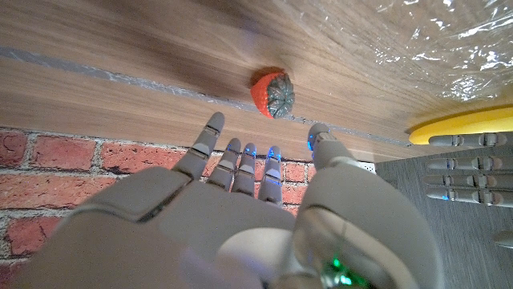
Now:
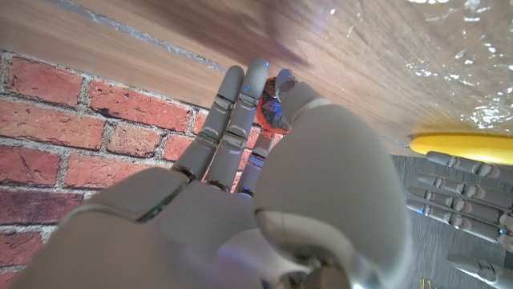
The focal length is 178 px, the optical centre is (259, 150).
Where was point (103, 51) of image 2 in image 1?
[116, 109]
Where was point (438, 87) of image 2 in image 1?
[411, 71]
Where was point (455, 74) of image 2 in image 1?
[420, 53]
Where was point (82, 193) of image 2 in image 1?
hidden
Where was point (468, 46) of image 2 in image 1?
[419, 25]
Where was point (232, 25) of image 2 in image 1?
[226, 55]
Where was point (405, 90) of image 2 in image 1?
[385, 80]
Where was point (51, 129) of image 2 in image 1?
[68, 195]
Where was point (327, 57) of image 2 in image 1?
[309, 65]
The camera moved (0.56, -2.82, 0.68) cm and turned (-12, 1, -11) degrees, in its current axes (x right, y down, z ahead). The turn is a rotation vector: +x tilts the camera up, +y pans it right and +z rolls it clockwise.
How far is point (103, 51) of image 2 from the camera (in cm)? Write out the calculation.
Match in image 1: (116, 109)
Lens distortion: small, but non-square pixels can throw off triangulation
Depth ≈ 22.2 cm
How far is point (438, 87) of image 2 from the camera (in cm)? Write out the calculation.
Match in image 1: (411, 71)
Lens distortion: small, but non-square pixels can throw off triangulation
Depth ≈ 15.8 cm
